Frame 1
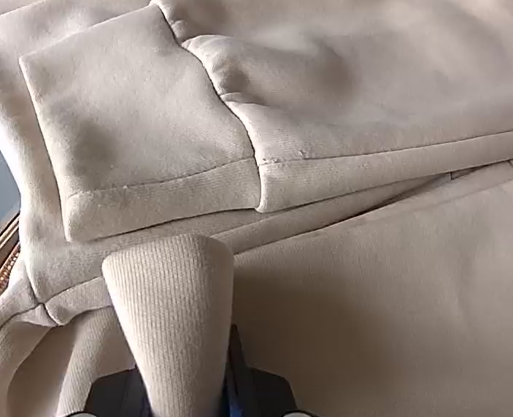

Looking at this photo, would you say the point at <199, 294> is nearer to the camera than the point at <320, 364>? yes
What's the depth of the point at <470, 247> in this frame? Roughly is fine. approximately 148 mm
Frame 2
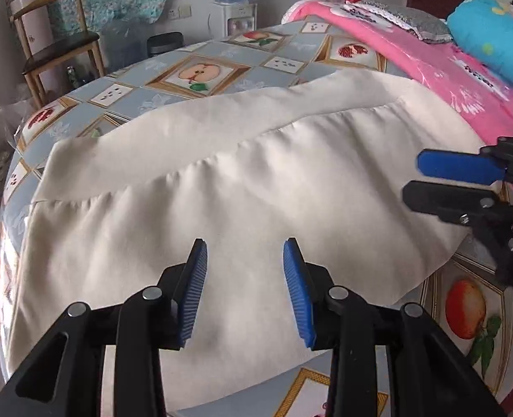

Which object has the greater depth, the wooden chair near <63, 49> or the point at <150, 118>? the wooden chair near <63, 49>
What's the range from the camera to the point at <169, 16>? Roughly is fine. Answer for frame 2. approximately 1338 mm
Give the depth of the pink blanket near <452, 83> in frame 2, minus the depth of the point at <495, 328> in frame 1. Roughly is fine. 212 mm
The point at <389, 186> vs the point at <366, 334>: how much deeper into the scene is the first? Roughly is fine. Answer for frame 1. approximately 28 mm
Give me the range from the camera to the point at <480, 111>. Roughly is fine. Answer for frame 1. approximately 176 mm
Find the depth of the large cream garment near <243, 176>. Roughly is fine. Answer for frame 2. approximately 195 mm
